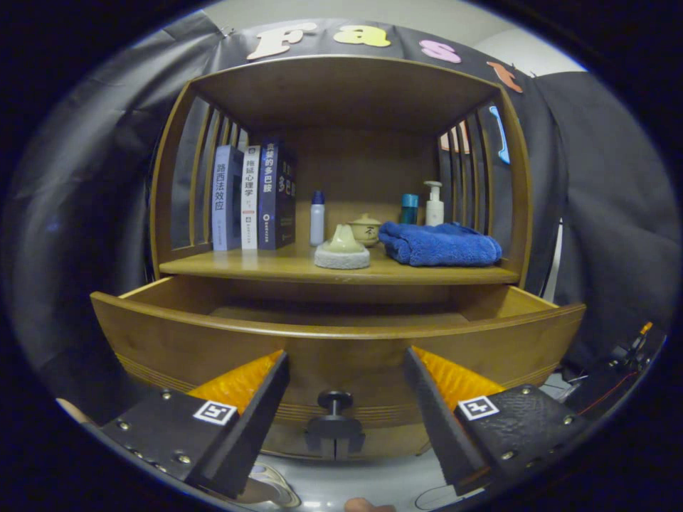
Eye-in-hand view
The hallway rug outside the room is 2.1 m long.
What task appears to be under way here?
Opening or closing a drawer
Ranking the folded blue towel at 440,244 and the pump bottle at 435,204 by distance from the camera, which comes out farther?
the pump bottle
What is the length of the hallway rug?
The hallway rug is 2.1 m long.
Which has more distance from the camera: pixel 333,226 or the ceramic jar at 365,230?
pixel 333,226
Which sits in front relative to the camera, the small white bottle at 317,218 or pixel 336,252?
pixel 336,252
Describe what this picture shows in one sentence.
A two-jawed gripper is in front of a wooden cabinet with an open drawer and a shelf holding books, bottles, a small lidded pot and a blue towel.
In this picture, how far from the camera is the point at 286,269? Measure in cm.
28.8 cm
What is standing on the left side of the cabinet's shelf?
Three upright books
